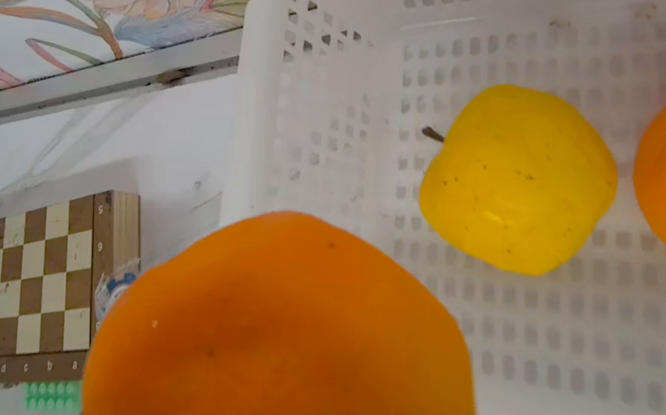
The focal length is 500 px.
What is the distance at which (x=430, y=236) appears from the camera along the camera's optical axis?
28.6 cm

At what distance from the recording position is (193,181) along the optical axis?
1.164 feet

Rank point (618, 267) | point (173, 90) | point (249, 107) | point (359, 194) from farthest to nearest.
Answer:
point (173, 90)
point (359, 194)
point (618, 267)
point (249, 107)

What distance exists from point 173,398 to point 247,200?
0.148 m

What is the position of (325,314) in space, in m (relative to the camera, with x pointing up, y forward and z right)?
(-0.013, 0.071, -0.002)

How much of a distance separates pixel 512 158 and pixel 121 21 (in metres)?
0.318

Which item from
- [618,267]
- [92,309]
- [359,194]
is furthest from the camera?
[92,309]

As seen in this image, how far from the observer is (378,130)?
29.9 centimetres

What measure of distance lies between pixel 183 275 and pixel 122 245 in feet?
0.975

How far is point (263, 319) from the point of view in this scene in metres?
0.071

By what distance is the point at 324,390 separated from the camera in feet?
0.223

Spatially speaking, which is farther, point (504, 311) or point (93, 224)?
point (93, 224)

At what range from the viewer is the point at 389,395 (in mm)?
69

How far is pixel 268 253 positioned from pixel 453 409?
0.031m

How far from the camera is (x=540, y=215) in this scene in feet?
0.681

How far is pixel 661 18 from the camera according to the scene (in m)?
0.254

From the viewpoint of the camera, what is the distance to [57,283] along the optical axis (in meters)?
0.353

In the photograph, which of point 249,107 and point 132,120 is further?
point 132,120

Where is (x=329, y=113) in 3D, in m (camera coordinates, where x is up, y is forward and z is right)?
(0.047, 0.258, -0.003)

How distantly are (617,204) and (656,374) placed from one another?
6.9 cm

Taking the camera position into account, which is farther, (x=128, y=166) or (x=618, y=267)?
(x=128, y=166)

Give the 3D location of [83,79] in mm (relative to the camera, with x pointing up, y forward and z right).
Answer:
(114, 438, -238)

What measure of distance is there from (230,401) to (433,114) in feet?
0.808
